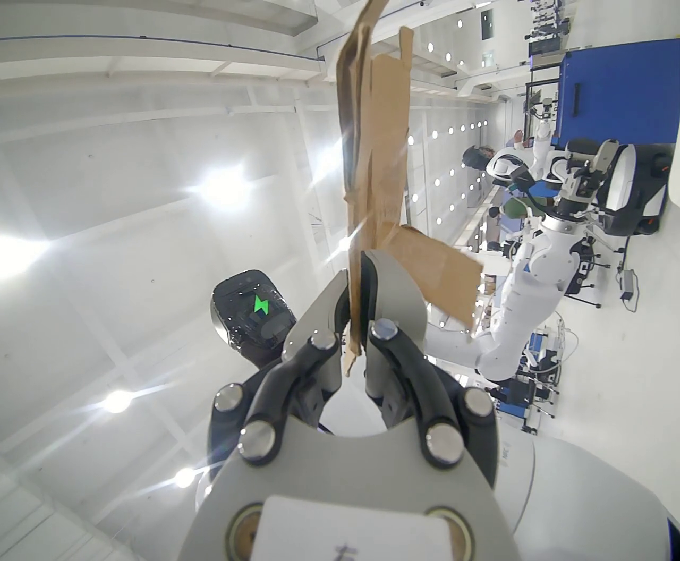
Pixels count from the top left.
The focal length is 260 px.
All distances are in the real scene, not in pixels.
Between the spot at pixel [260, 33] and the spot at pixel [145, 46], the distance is 6 feet.
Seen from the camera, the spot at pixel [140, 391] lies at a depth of 11 feet.
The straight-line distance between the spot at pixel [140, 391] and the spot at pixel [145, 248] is 7 feet.
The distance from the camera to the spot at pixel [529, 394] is 13 feet.
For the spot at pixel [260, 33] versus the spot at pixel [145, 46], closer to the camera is the spot at pixel [145, 46].
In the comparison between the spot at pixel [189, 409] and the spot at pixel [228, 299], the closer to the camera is the spot at pixel [228, 299].
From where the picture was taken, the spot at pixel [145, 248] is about 11 feet away.
